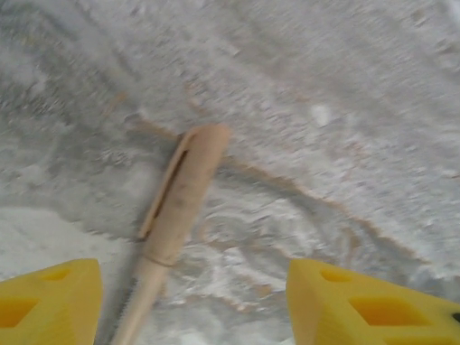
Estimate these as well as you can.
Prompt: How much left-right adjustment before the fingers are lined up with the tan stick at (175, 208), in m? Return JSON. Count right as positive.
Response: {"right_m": -0.007}

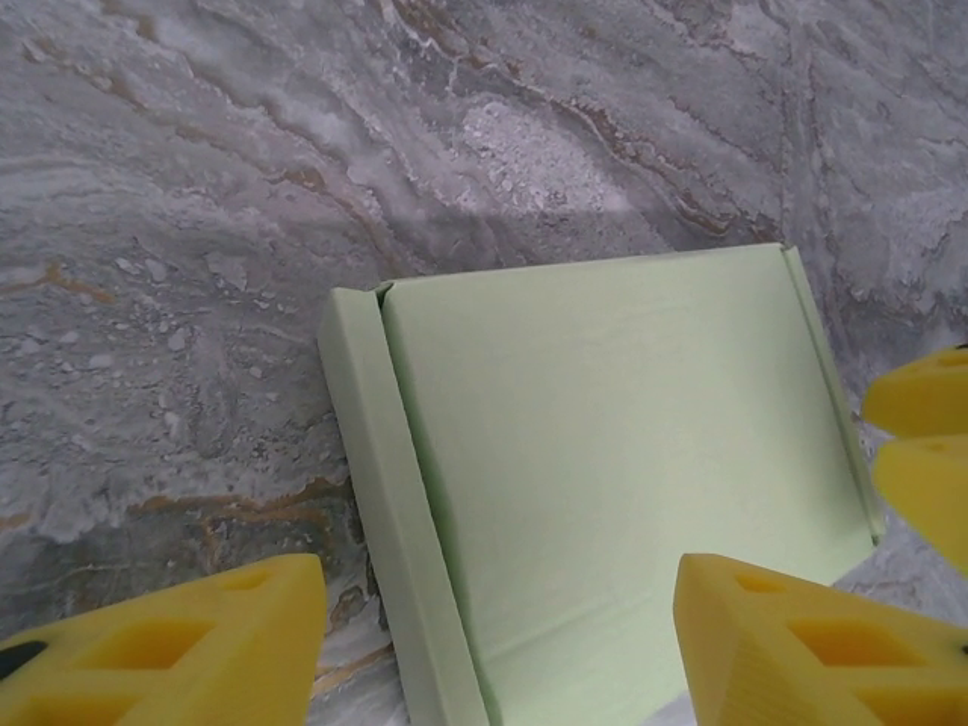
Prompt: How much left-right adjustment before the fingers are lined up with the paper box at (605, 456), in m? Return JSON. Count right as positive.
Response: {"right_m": 0.025}

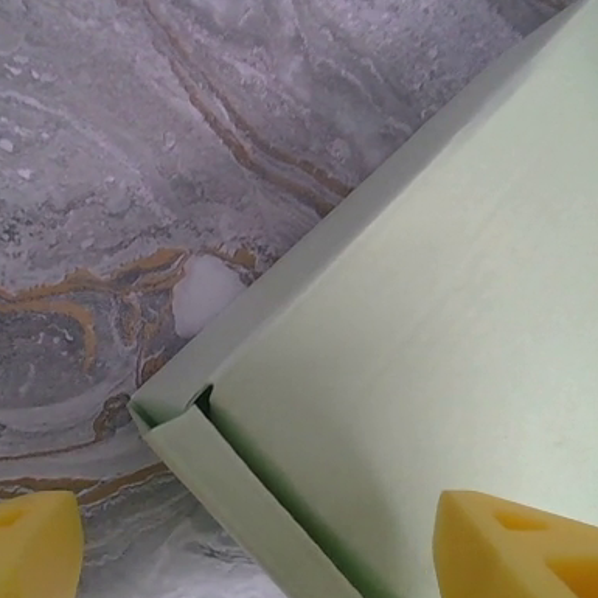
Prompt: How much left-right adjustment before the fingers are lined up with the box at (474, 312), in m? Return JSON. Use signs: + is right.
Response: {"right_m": 0.040}

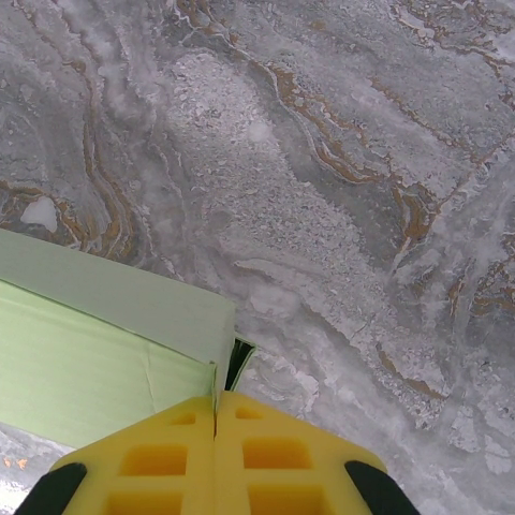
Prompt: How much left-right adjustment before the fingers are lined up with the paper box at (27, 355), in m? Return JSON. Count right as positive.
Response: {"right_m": -0.046}

